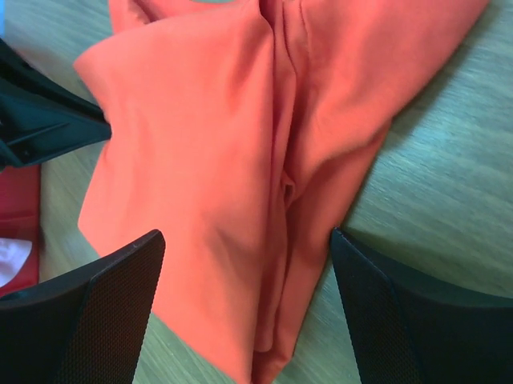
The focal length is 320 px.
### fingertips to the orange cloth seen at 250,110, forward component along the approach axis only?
2.8 cm from the fingertips.

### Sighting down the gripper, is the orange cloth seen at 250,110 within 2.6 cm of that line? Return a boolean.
False

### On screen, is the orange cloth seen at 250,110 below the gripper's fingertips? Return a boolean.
False.

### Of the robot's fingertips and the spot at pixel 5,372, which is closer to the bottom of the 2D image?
The spot at pixel 5,372 is closer to the bottom edge than the robot's fingertips.

